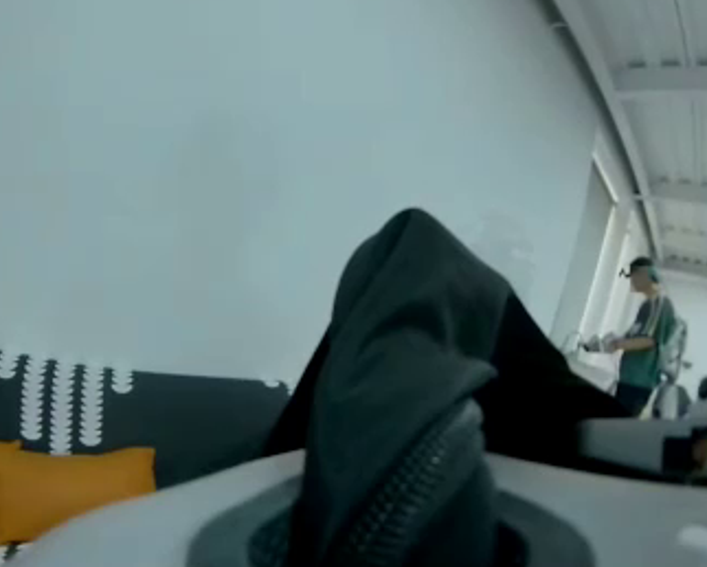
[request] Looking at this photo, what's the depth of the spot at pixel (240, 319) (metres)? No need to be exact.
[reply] 0.98 metres
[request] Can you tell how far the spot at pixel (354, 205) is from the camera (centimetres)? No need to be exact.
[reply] 114 centimetres
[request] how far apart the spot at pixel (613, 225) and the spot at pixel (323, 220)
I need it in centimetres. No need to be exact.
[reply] 373 centimetres
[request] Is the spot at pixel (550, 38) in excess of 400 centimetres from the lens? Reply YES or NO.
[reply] NO
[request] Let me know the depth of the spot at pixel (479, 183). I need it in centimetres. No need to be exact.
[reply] 153 centimetres
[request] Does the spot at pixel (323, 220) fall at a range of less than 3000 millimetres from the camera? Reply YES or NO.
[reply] YES
